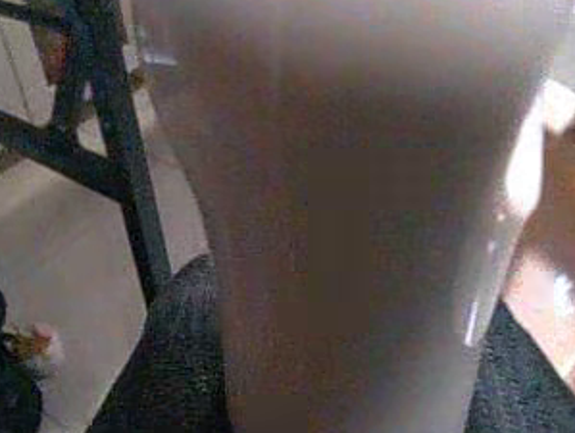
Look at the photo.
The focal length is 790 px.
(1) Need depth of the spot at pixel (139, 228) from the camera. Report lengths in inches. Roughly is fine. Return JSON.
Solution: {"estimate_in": 26}
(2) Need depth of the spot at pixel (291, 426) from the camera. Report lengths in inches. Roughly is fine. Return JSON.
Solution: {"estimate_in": 2}
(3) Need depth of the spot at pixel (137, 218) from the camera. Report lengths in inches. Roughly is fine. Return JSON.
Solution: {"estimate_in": 26}
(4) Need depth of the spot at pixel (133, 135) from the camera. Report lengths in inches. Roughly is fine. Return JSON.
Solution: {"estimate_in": 24}
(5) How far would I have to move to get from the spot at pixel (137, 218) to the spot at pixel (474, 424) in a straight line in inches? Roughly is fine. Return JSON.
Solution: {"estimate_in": 24}
